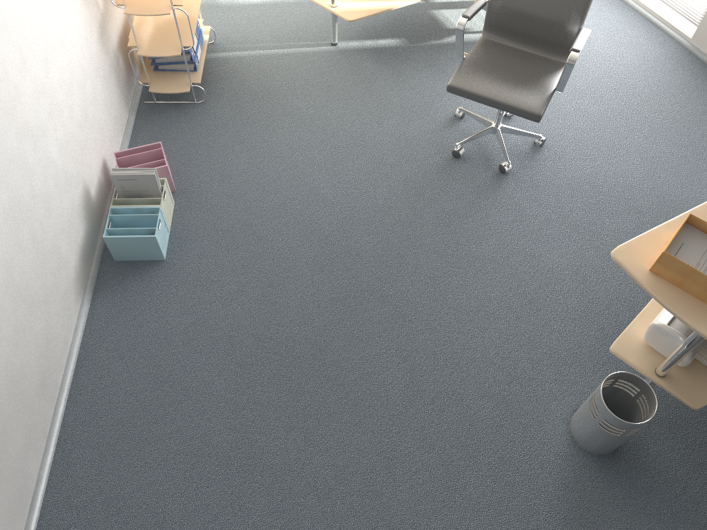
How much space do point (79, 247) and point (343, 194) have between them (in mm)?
1336

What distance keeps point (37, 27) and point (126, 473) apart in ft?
5.98

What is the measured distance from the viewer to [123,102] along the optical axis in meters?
3.48

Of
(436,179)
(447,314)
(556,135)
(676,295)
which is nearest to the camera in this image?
(676,295)

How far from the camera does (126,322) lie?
9.28ft

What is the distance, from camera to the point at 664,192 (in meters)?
3.36

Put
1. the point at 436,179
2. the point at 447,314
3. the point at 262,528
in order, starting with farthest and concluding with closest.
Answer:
the point at 436,179 > the point at 447,314 > the point at 262,528

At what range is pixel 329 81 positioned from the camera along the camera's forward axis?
3.82m

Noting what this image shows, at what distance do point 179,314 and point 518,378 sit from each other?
1.58m

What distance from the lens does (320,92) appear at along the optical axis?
3.76 m

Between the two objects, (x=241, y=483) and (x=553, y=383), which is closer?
(x=241, y=483)

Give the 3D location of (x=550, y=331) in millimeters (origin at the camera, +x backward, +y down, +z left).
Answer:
(-2854, 311, -919)

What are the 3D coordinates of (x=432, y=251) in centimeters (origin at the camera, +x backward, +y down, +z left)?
(-310, -7, -40)

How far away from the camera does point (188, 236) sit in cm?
312

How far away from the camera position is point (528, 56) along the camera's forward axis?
3217mm

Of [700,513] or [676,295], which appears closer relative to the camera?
[676,295]

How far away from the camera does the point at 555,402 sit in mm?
2657

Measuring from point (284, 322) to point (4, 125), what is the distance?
1.37 m

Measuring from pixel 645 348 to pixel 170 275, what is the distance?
2.16 metres

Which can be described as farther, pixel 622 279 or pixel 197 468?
pixel 622 279

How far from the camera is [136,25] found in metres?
3.47

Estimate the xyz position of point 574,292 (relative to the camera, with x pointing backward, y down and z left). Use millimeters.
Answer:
(-2978, 136, -1073)

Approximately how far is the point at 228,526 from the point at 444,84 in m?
2.80
